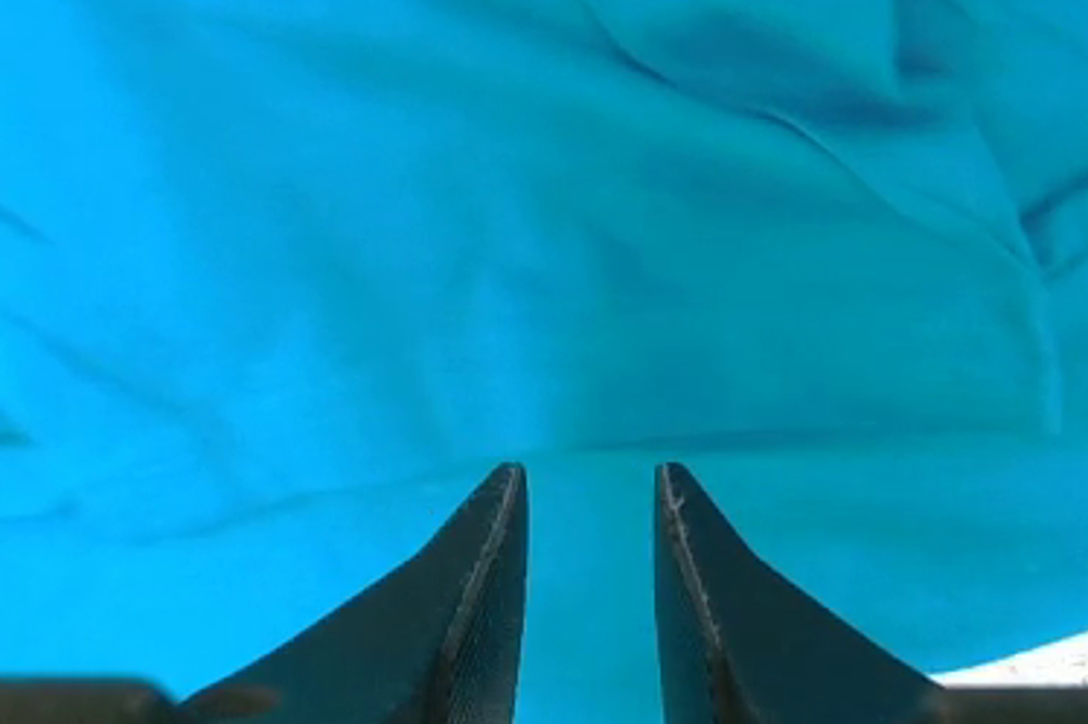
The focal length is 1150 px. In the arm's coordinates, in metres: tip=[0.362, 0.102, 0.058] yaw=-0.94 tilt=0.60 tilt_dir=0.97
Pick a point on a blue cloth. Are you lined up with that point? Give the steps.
Blue cloth: pixel (917, 82)
Spot straight below the gripper: (650, 375)
Gap right in the picture ≈ 0.040 m
Gap up in the picture ≈ 0.049 m
Picture right, in the arm's axes = (cos(yaw), sin(yaw)) = (cos(-0.94), sin(-0.94)) = (0.590, -0.808)
Picture up, in the arm's axes = (-sin(yaw), cos(yaw)) = (0.808, 0.590)
Move = gap right × picture right + gap up × picture up = 0.040 × (0.590, -0.808) + 0.049 × (0.808, 0.590) = (0.063, -0.003) m
Target = tip + move = (0.362, 0.102) + (0.063, -0.003) = (0.425, 0.099) m
Distance to move = √(0.063² + (-0.003)²) = 0.063 m
Lined up (within 0.02 m)? 0.063 ≥ 0.02, so no
